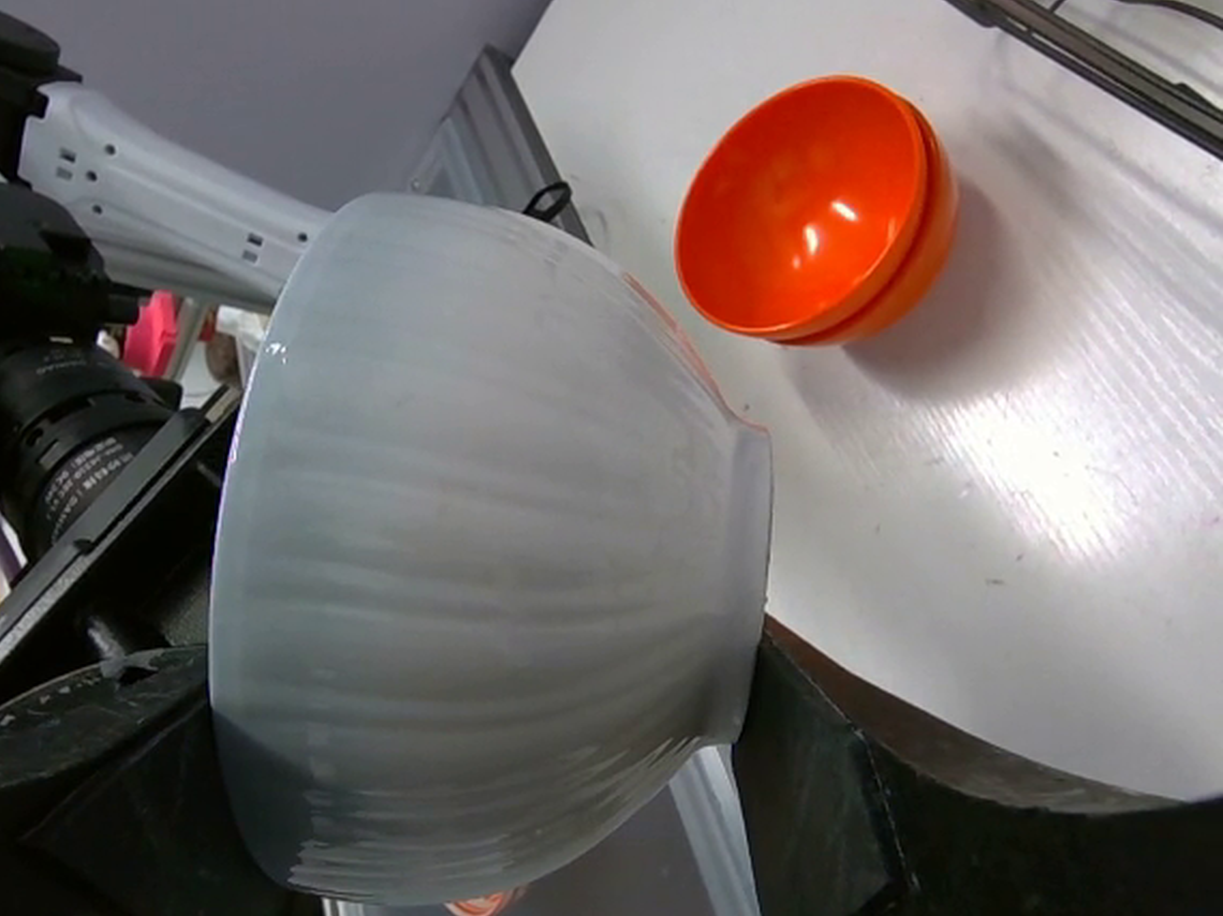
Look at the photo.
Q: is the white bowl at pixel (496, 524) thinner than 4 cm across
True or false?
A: False
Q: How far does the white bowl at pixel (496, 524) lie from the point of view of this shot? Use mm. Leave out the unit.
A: 94
